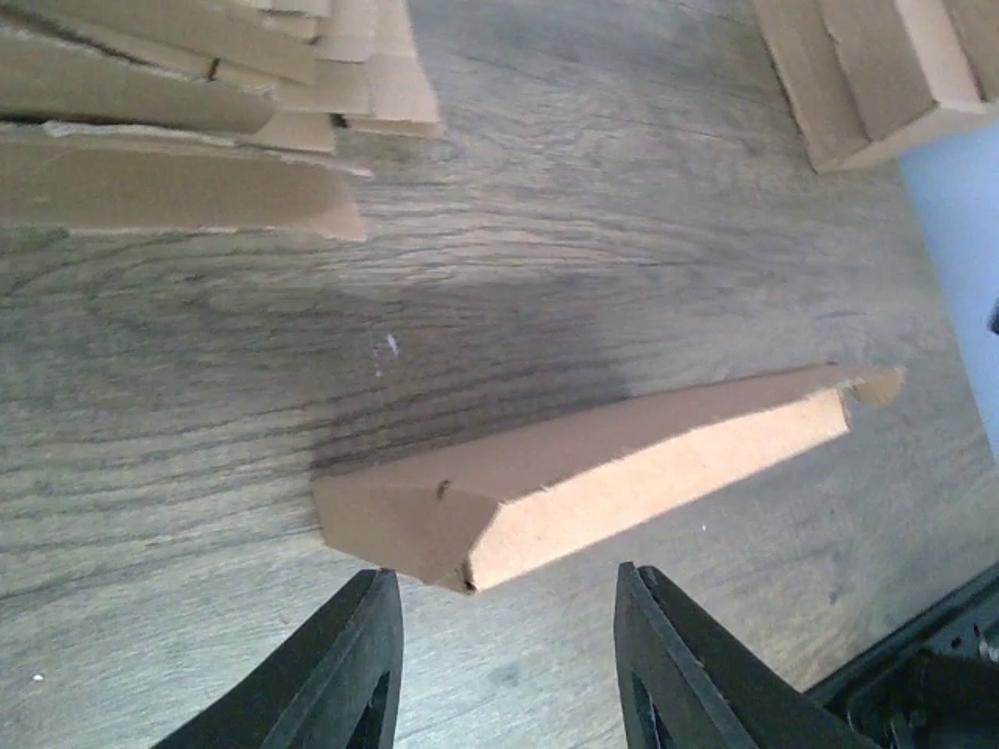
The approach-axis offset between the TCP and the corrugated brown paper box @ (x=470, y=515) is 6.3cm.
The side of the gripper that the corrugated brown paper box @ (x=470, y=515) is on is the left.
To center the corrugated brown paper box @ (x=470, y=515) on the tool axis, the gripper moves 1.0cm to the left and 3.1cm down.
